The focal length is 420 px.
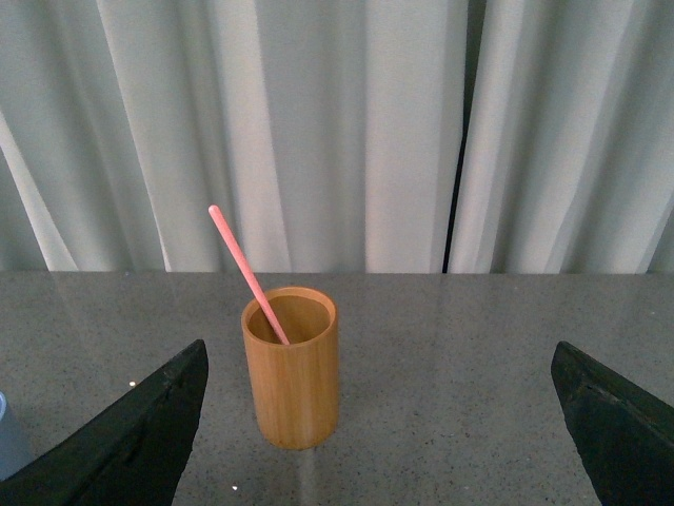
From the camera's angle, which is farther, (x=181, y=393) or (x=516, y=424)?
(x=516, y=424)

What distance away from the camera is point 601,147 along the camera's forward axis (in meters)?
0.559

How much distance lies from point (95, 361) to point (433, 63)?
53.1 centimetres

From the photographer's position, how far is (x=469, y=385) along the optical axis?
1.473ft

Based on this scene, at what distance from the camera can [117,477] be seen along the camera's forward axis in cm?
6.7

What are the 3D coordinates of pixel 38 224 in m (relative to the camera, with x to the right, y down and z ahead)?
(-0.441, -0.051, 0.612)

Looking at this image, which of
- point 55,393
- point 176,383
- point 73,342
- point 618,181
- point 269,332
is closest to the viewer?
point 176,383

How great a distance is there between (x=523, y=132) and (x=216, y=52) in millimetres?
416

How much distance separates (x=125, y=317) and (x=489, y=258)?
0.533 m

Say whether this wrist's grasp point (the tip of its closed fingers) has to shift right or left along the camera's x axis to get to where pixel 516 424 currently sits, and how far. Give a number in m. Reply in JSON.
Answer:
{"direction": "right", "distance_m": 0.166}

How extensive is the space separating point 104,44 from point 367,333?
1.545 ft

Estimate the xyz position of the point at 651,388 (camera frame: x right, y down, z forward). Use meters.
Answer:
(0.338, 0.140, 0.446)

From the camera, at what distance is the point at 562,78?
0.522 m

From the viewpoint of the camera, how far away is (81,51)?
21.13 inches

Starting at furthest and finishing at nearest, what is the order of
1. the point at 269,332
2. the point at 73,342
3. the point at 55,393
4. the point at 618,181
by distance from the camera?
the point at 618,181 > the point at 73,342 > the point at 55,393 > the point at 269,332

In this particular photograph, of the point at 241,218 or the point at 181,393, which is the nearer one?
the point at 181,393

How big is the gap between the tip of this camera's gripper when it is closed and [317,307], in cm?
28.4

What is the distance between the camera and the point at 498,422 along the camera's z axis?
1.335ft

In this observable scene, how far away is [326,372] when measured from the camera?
0.351m

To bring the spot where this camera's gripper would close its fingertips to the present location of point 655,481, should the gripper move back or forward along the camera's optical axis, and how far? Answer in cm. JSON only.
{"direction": "back", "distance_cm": 3.0}

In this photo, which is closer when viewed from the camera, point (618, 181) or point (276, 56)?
point (276, 56)

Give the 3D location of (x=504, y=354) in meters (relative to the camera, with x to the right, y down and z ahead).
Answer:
(0.196, 0.113, 0.489)

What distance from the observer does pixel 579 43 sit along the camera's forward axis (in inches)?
19.48

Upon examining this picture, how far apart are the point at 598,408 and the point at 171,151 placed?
57.2 cm

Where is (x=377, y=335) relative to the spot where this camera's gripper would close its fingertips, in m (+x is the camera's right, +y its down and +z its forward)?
(0.042, 0.073, 0.420)

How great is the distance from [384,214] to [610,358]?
330mm

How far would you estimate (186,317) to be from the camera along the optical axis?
0.555m
